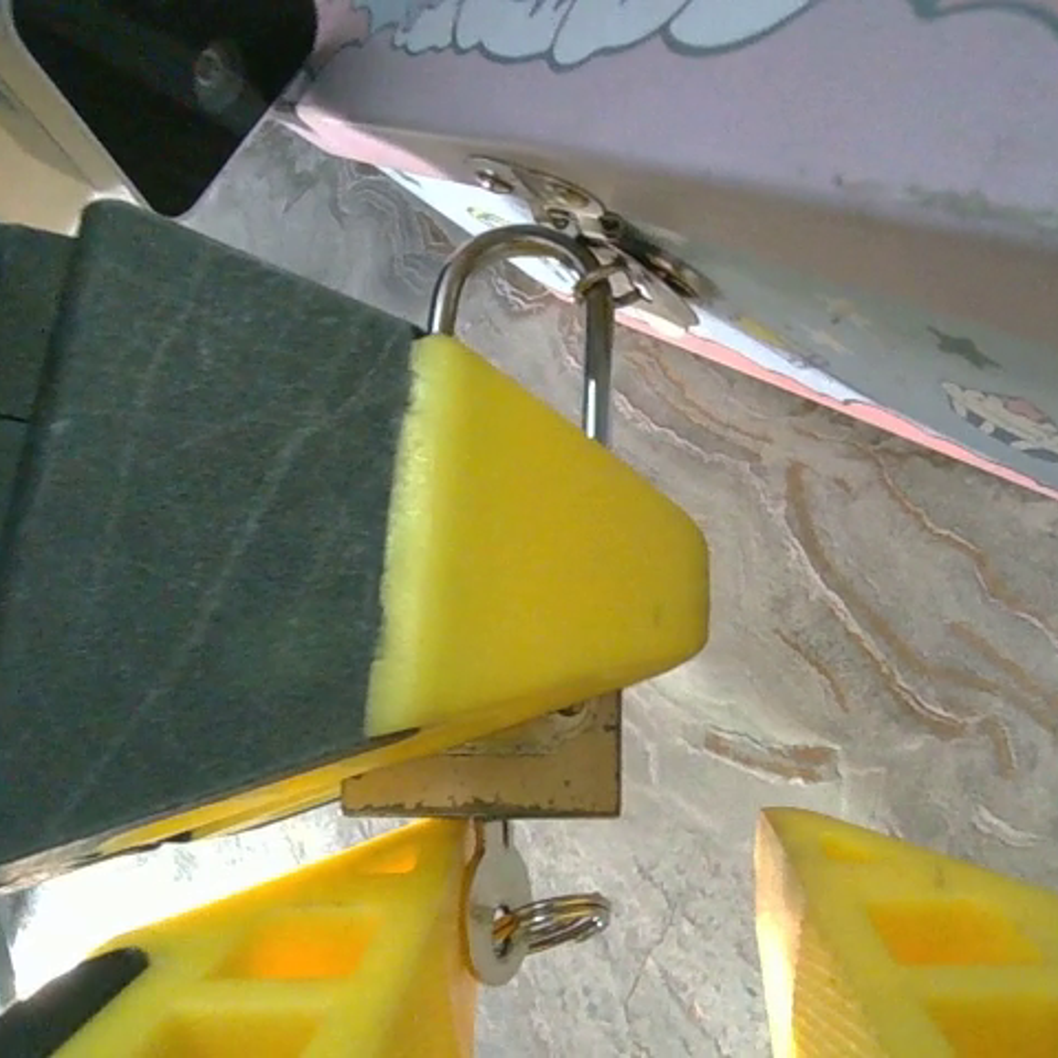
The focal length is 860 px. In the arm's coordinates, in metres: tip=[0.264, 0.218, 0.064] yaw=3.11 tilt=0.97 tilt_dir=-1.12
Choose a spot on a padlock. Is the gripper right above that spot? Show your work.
Padlock: at (488, 776)
Spot straight below the gripper: (627, 855)
Offset right in the image ≈ -0.006 m
Offset up in the image ≈ 0.008 m
Image right, in the arm's axes = (cos(yaw), sin(yaw)) = (cos(3.11), sin(3.11)) = (-1.000, 0.032)
Image up, in the arm's axes = (-sin(yaw), cos(yaw)) = (-0.032, -1.000)
Move = offset right × image right + offset up × image up = -0.006 × (-1.000, 0.032) + 0.008 × (-0.032, -1.000) = (0.006, -0.008) m
Target = tip + move = (0.264, 0.218) + (0.006, -0.008) = (0.270, 0.210) m
Length of the move = √(0.006² + (-0.008)²) = 0.010 m
Lined up (within 0.02 m)? 0.010 < 0.02, so yes
